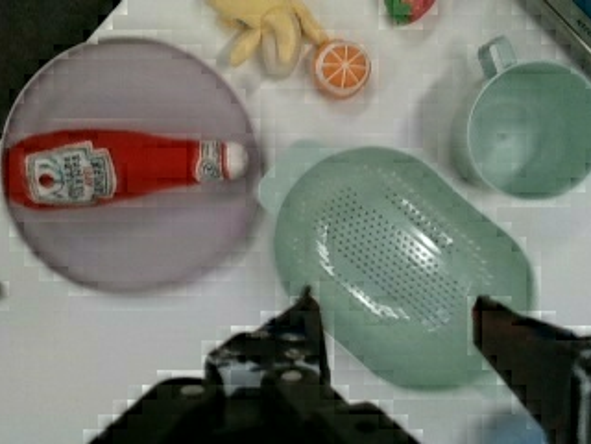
How far off is the cup at [532, 126] from the orange slice at [340, 67] in mm?
Answer: Approx. 197 mm.
At what distance from the camera does the cup at [532, 126] appear in mm?
Answer: Approx. 560 mm.
What's the camera depth reading for pixel [377, 119] in mm?
Answer: Approx. 586 mm.
How far away from the viewer does the orange slice at [340, 67] sit in mm?
Answer: Approx. 560 mm.
Estimate the distance between the camera and pixel [48, 248]. I need it in mm.
Answer: Approx. 561 mm.
Need depth of the ketchup bottle at [117, 167] from the camera. I need it in mm.
Answer: Approx. 521 mm.
What's the camera's distance to pixel [96, 393] in mm?
Answer: Approx. 576 mm.
